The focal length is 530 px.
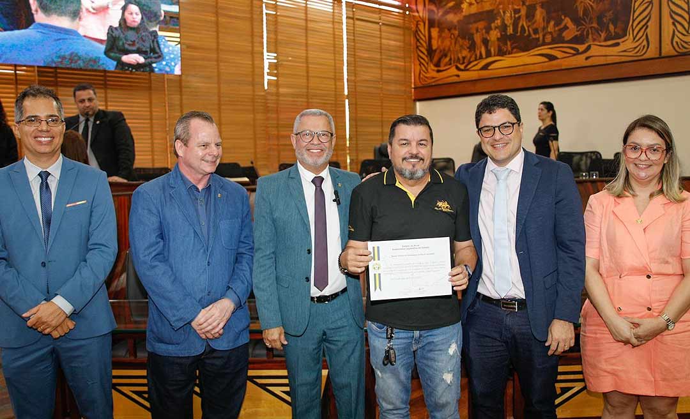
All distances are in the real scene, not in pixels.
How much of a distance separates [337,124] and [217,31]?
2.85m

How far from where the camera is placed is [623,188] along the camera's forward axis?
2361 millimetres

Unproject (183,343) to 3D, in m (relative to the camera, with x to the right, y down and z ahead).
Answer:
(-0.69, 0.57, 2.27)

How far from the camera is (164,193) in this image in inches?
91.7

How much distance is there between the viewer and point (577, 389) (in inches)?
113

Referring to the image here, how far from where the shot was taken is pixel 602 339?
2328mm

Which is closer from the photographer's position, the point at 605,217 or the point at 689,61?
the point at 605,217

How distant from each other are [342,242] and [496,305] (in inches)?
28.3

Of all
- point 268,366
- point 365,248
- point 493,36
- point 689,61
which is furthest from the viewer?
point 493,36

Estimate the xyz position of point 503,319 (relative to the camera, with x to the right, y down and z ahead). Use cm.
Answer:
(67, 46, 224)

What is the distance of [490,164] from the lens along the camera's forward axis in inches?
94.1

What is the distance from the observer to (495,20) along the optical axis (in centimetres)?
971

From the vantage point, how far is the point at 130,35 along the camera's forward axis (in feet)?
24.3

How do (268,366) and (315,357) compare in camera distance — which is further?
(268,366)

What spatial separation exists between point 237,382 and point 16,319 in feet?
3.17

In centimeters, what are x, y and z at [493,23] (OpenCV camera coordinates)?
(273, -341, 975)

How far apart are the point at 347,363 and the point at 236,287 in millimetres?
595

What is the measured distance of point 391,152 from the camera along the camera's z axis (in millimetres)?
2246

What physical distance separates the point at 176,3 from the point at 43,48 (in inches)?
77.4

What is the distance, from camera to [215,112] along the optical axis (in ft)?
29.5

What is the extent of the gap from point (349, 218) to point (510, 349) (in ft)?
2.92

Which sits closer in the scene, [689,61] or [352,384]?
[352,384]

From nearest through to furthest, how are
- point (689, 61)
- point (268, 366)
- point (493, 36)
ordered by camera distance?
point (268, 366) < point (689, 61) < point (493, 36)
